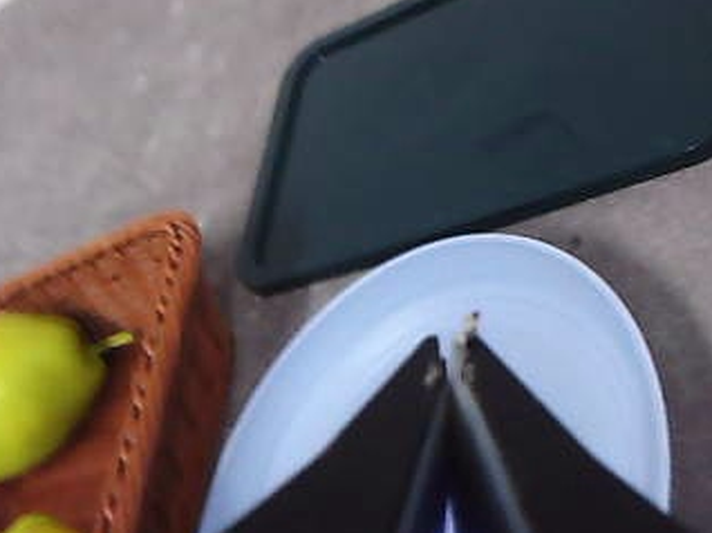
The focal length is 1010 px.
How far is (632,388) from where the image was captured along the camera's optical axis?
315 millimetres

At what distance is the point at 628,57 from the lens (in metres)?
0.394

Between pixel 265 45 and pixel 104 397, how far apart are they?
0.770 ft

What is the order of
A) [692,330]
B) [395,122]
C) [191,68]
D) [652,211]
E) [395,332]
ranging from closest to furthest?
[692,330]
[652,211]
[395,332]
[395,122]
[191,68]

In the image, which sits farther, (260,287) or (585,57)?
(260,287)

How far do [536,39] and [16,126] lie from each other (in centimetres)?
55.3

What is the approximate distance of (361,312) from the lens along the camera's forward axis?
16.23 inches

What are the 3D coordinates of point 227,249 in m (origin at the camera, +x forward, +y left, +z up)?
(0.546, 0.068, 0.009)

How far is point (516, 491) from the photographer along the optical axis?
90 millimetres

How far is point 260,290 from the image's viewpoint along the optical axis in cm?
49.7

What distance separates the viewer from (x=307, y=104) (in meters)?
0.551

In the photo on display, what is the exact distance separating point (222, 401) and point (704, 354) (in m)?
0.231

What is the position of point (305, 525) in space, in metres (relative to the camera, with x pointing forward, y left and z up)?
(0.086, 0.004, -0.021)

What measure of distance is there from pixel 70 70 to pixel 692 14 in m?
0.586

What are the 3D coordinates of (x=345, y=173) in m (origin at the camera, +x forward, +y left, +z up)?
(0.493, 0.005, 0.045)

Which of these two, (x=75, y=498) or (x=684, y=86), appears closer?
(x=684, y=86)

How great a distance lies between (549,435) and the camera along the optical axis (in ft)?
0.332

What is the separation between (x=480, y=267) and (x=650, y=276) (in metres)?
0.064

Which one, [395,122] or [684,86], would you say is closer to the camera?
[684,86]

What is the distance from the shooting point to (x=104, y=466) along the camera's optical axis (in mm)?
503

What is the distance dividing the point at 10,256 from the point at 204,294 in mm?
321

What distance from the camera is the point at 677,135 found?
0.359m

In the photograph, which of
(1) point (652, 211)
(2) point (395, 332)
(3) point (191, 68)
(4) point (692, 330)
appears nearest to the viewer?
(4) point (692, 330)
